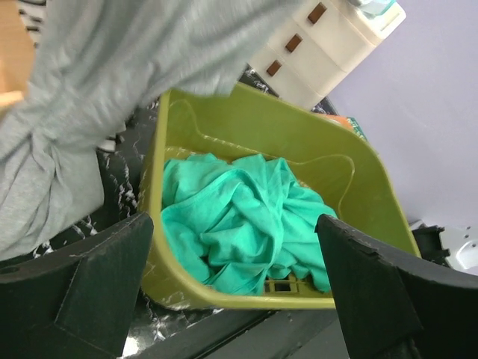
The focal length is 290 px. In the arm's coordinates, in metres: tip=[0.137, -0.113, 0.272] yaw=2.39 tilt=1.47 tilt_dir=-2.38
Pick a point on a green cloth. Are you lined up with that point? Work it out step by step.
Green cloth: at (240, 220)
Spot straight below the gripper: (171, 270)
Gap right in the picture ≈ 0.094 m
Gap up in the picture ≈ 0.092 m
Picture right, in the arm's axes = (cos(yaw), sin(yaw)) = (cos(2.39), sin(2.39)) = (-0.731, 0.683)
Picture up, in the arm's axes = (-sin(yaw), cos(yaw)) = (-0.683, -0.731)
Move = gap right × picture right + gap up × picture up = 0.094 × (-0.731, 0.683) + 0.092 × (-0.683, -0.731) = (-0.132, -0.003) m
Goal = tip + move = (0.137, -0.113) + (-0.132, -0.003) = (0.005, -0.116) m
Length of the move = √((-0.132)² + (-0.003)²) = 0.132 m
Lined up (within 0.02 m)? 0.132 ≥ 0.02, so no
